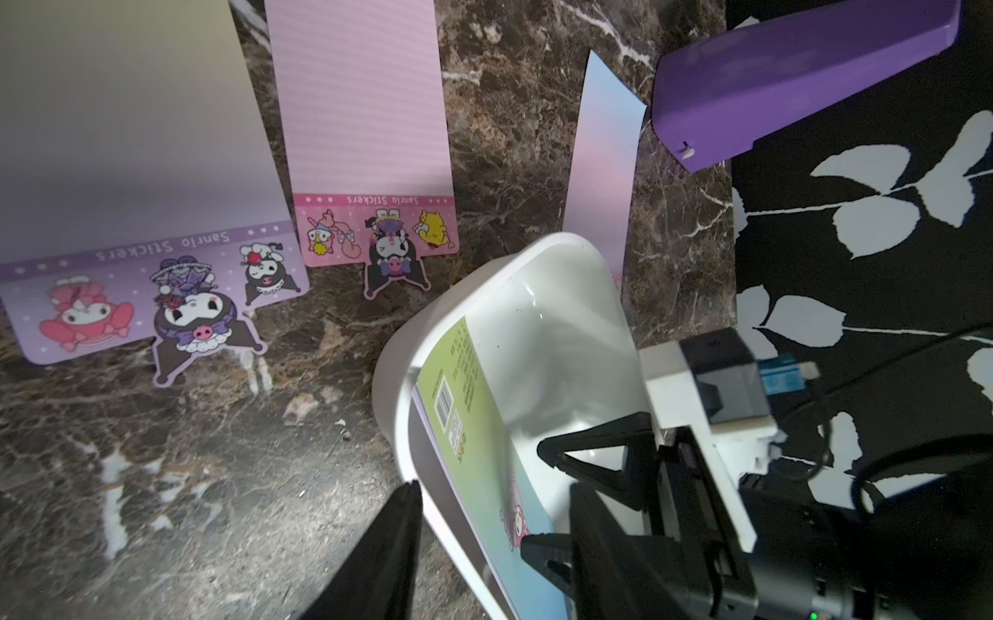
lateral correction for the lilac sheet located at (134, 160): left
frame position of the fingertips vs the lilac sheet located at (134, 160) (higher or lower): lower
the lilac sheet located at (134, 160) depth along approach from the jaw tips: 8.5 cm
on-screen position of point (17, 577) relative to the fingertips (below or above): below
